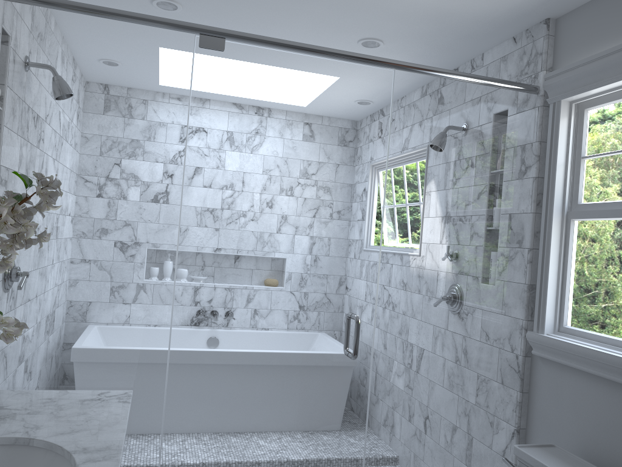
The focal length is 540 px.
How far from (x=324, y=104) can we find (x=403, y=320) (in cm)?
315

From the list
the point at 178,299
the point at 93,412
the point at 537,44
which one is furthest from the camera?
the point at 178,299

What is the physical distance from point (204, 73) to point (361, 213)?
108 inches

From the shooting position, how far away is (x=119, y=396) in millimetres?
1829

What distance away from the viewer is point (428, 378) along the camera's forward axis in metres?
5.06

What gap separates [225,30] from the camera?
207 centimetres

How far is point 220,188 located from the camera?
6.61 metres

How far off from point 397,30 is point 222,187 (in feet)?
13.8

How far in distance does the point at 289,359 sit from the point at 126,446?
5.26 ft

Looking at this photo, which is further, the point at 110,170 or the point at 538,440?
the point at 110,170

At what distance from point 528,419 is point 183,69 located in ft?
19.9

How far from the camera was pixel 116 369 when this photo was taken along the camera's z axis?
493 centimetres

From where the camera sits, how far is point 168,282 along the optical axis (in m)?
5.99

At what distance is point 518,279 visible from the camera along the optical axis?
5.27 m

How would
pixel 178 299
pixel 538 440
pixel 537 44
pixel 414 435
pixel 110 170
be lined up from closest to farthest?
pixel 538 440, pixel 537 44, pixel 414 435, pixel 178 299, pixel 110 170

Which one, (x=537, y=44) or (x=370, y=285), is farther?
(x=370, y=285)

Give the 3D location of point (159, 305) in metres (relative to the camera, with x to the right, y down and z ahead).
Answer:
(-1.65, 0.78, 5.87)

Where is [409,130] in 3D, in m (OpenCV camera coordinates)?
(1.23, -1.29, 6.73)

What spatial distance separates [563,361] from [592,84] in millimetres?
1123

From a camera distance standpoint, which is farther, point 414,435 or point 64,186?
point 64,186

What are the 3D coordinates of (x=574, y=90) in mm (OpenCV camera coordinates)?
(1103, -595, 2251)

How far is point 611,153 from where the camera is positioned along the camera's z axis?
2.17 m

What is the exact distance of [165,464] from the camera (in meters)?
4.31
